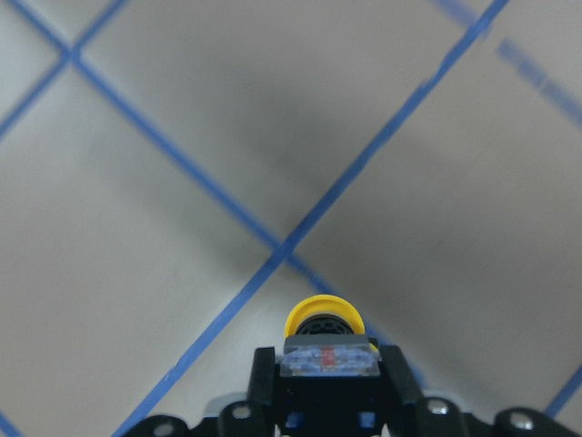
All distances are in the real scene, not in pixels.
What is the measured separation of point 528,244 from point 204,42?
0.280 meters

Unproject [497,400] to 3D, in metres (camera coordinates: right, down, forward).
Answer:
(0.140, 0.128, 0.298)

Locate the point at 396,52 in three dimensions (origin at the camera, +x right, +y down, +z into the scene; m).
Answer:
(0.072, -0.121, 0.312)

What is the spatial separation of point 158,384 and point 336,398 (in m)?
0.226

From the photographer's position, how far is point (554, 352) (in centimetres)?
29.7

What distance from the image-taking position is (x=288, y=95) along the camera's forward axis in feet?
1.039

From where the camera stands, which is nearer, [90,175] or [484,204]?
[484,204]

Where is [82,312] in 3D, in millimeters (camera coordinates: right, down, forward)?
(-164, 72, 321)

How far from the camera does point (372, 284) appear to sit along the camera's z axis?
0.307m

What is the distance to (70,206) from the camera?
1.066ft

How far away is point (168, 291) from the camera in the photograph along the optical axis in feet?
1.040

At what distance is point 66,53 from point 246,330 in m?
0.254

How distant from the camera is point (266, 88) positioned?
31.8 centimetres

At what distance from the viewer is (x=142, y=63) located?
12.74 inches

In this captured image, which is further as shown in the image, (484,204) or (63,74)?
(63,74)

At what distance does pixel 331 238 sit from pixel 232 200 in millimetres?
79

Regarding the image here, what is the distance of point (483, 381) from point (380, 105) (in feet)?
0.690

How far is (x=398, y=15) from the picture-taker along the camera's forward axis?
12.31 inches

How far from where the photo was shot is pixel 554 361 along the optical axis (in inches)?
11.67

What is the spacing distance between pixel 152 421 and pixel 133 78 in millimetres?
281
